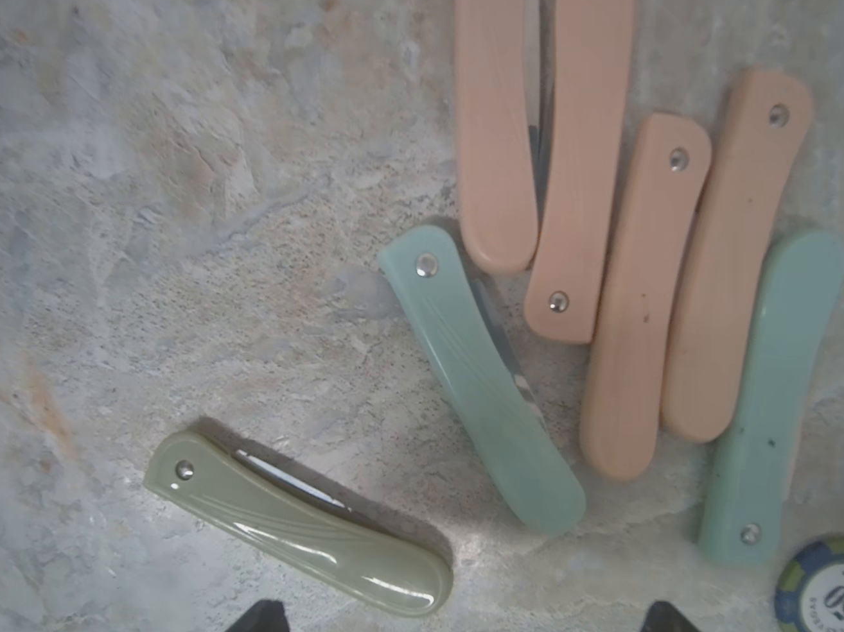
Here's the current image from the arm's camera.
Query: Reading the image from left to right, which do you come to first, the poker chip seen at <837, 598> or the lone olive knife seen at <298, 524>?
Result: the lone olive knife
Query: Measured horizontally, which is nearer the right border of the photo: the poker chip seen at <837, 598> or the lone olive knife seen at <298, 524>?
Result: the poker chip
